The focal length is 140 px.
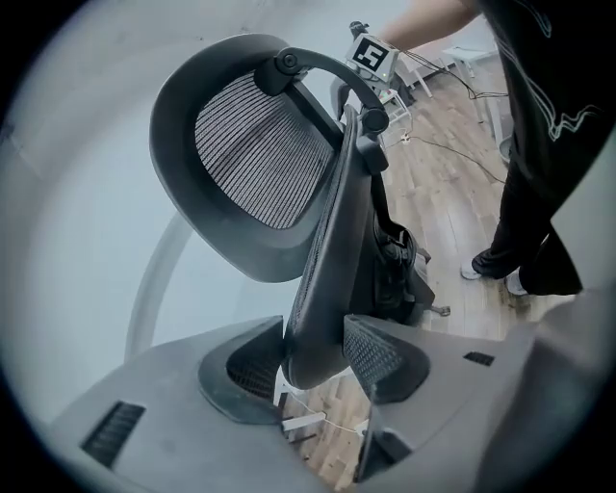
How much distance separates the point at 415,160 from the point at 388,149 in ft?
1.755

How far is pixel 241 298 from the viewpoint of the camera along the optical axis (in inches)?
43.62

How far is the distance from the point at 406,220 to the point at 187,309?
6.000 feet

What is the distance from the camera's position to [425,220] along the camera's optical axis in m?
0.920

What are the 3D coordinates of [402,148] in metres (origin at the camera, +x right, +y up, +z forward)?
(1.072, 1.132, 1.337)

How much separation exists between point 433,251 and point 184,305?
1789mm

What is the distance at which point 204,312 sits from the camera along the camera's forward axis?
0.902m

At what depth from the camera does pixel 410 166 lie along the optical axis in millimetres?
1184

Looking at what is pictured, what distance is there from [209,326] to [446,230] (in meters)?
1.845

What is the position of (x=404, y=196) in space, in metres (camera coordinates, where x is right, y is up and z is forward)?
(0.852, 0.445, 1.145)

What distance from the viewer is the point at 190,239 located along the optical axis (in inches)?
36.27

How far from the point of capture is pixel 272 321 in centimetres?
9.4

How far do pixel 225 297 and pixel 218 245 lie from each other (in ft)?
3.754

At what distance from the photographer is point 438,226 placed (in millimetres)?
825

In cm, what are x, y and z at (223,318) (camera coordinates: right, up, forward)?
(-68.6, -57.3, 98.5)

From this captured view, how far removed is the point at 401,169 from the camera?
1.263 m

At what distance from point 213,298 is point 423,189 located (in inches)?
75.80

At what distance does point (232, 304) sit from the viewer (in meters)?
1.051
